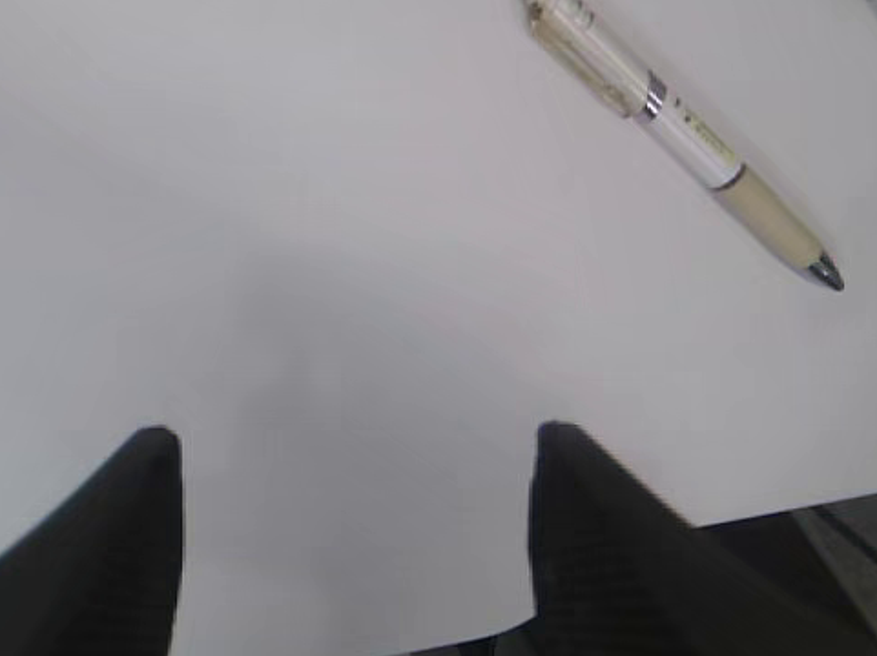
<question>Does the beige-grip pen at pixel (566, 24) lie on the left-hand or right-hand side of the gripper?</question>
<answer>Right.</answer>
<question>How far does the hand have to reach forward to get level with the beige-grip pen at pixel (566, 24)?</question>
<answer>164 millimeters.</answer>
